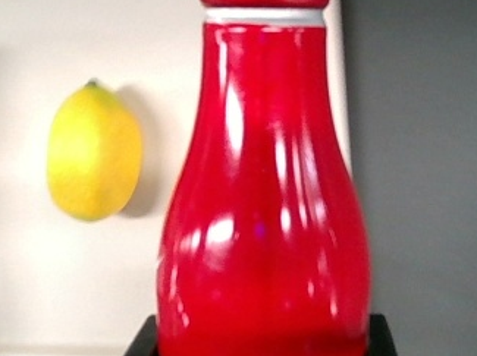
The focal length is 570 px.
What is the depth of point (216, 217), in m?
0.107
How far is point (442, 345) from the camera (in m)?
0.351
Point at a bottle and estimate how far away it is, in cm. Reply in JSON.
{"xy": [263, 271], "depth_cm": 10.5}
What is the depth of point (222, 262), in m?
0.106
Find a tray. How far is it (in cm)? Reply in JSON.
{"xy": [47, 286], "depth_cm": 39.8}
